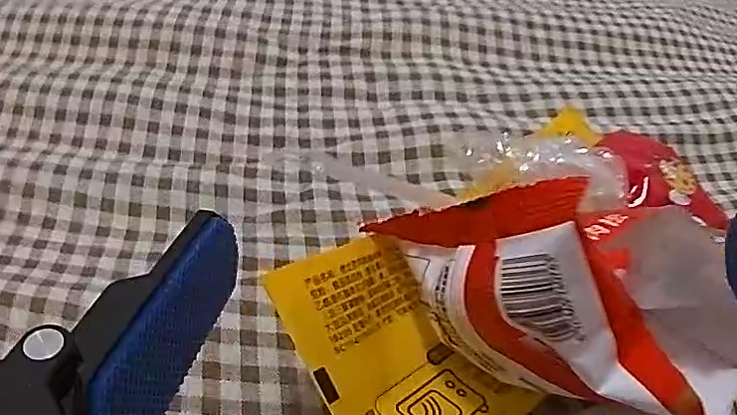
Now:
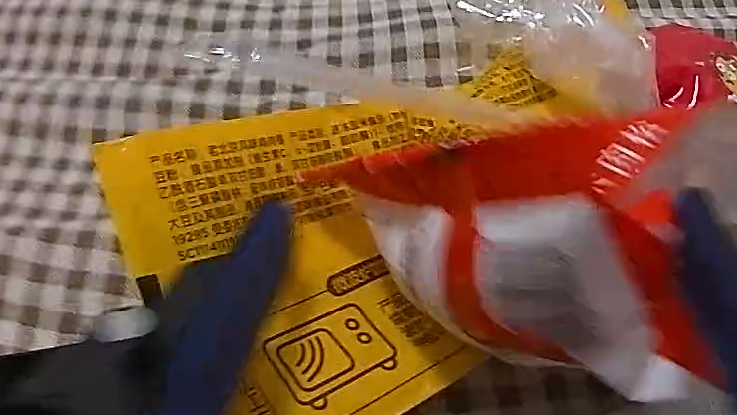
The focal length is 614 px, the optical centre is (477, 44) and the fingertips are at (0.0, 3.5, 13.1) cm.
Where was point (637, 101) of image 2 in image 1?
[600, 198]
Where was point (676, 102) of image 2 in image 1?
[630, 198]
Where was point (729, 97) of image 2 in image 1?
[670, 193]
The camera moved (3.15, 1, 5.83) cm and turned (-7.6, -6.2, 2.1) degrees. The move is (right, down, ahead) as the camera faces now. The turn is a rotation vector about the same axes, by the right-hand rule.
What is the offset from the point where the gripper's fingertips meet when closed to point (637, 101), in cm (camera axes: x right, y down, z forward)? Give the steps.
In image 1: (600, 198)
Lens distortion: too large to triangulate
Estimated depth ≈ 18.4 cm
Right of the camera = (x − centre x) × depth / focal length = (637 − 477) × 18.4 / 614 = 4.8 cm
Down from the camera = (y − centre y) × depth / focal length = (101 − 44) × 18.4 / 614 = 1.7 cm
Offset = (right, down, depth) − fingertips = (4.8, 1.7, 18.4) − (0.0, 3.5, 13.1) = (4.8, -1.8, 5.3) cm
If I closed now, would that point be between the fingertips? no
